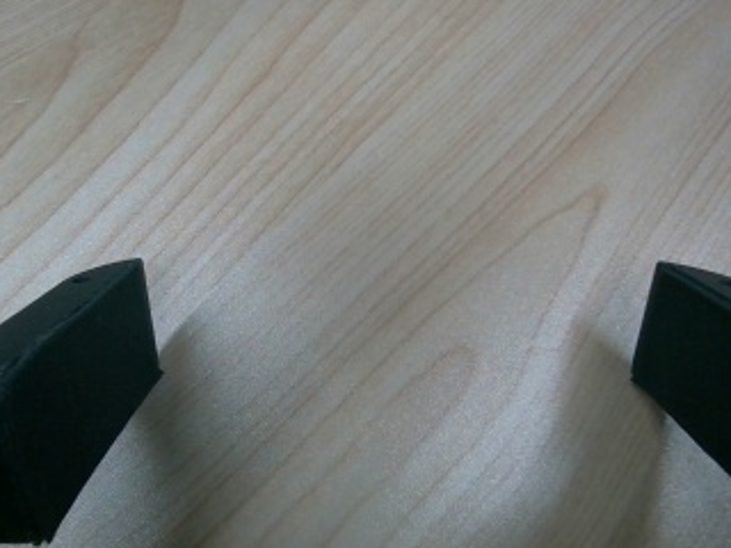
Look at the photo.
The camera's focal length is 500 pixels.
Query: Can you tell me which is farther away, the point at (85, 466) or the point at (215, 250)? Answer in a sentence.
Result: Seen from the camera, of the point at (85, 466) and the point at (215, 250) the further one is the point at (215, 250).
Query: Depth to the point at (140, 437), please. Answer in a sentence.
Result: In this image, the depth of the point at (140, 437) is roughly 3.5 inches.
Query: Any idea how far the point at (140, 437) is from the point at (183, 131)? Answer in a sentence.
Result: Taking depth into account, the point at (140, 437) and the point at (183, 131) are 2.8 inches apart.
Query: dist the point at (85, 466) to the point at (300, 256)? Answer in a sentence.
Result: Taking depth into account, the point at (85, 466) and the point at (300, 256) are 2.2 inches apart.
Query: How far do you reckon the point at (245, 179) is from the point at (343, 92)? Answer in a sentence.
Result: The vector from the point at (245, 179) to the point at (343, 92) has a length of 1.3 inches.
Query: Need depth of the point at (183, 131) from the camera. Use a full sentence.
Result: The distance from the camera to the point at (183, 131) comes out to 4.6 inches.
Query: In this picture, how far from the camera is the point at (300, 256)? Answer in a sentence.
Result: The distance from the camera to the point at (300, 256) is 4.1 inches.
